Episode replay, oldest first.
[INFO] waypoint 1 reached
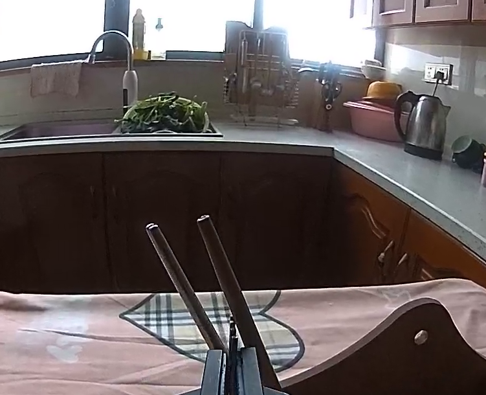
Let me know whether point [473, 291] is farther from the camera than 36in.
Nope.
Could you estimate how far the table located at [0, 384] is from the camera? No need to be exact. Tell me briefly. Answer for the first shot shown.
11in from the camera.
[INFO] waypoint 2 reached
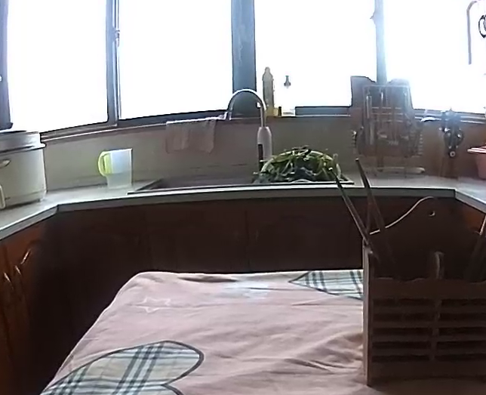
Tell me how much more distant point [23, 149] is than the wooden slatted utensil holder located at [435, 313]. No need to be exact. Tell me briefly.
By about 50in.
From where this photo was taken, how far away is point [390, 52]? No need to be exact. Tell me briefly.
Estimated at 85in.
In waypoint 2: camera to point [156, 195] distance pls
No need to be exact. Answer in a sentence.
It's roughly 62in from the lens.
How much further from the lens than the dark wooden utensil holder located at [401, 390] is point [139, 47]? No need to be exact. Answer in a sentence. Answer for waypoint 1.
Depth difference is 55in.
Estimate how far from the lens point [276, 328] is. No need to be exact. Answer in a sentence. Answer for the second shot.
That's 23in.
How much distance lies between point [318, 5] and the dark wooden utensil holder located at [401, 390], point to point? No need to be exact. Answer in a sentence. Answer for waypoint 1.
It's about 78in.
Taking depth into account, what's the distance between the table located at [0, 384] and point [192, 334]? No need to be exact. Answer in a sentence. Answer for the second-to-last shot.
They're about 8in apart.
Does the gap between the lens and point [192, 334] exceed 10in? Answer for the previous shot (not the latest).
Yep.
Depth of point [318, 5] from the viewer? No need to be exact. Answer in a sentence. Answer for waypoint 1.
I'd say 71in.
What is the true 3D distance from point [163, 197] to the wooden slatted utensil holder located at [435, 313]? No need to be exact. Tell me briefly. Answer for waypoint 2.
Around 49in.
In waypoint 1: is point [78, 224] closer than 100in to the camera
Yep.
